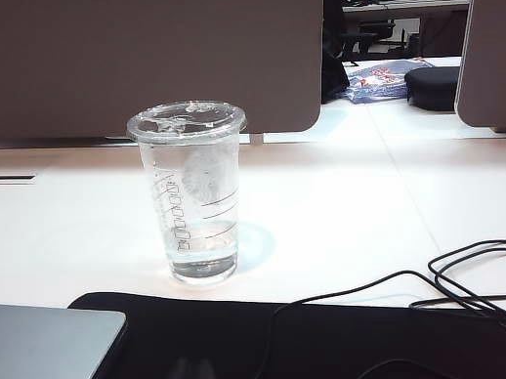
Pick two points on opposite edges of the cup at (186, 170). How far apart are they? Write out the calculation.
Physical span ~ 16.1 cm
Opposite edges: (186, 102), (186, 282)
Span in pixels = 282 - 102 = 180 px
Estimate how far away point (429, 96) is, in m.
0.838
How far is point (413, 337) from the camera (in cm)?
31.8
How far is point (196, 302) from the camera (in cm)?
36.8
